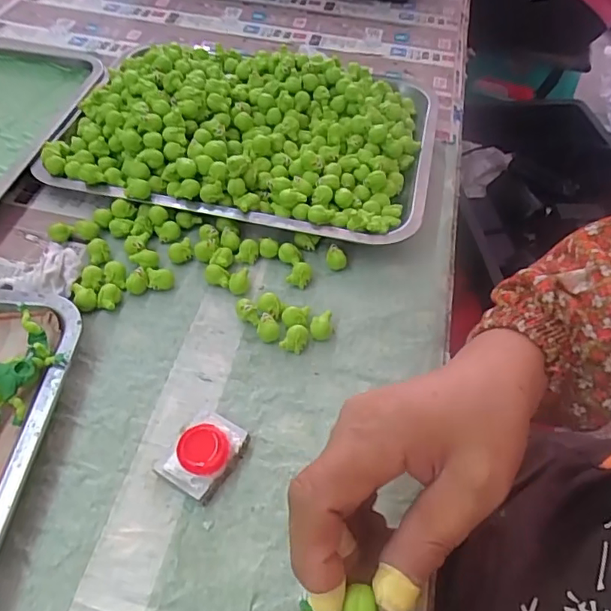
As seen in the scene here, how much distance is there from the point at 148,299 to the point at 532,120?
0.742m

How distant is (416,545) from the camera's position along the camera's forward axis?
0.220m

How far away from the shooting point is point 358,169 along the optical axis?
475 mm

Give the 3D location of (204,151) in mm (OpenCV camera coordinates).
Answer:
(-85, -129, 447)

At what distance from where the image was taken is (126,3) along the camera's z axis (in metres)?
0.696

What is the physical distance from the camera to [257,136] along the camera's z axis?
0.476m

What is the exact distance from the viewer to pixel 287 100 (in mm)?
500

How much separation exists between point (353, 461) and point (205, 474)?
13.5cm

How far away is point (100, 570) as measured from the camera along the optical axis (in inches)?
11.53

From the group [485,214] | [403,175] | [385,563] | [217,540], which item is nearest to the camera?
[385,563]

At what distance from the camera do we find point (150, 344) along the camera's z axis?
38.3 cm

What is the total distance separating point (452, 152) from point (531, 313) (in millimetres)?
298

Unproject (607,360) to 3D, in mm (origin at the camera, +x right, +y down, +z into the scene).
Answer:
(155, 28, 274)

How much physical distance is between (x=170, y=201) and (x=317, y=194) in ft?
0.398

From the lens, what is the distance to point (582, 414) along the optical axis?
29.8 centimetres

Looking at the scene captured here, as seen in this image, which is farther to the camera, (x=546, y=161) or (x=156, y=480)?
(x=546, y=161)

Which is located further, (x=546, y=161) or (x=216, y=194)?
(x=546, y=161)

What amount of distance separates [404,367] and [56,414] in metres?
0.236

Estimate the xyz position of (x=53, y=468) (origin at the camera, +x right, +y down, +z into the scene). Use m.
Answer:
(-0.153, 0.099, 0.324)

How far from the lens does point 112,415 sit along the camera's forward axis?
34.8 cm

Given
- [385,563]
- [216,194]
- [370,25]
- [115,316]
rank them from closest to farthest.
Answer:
[385,563] → [115,316] → [216,194] → [370,25]

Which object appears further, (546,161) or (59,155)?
(546,161)

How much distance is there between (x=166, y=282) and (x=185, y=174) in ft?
0.320
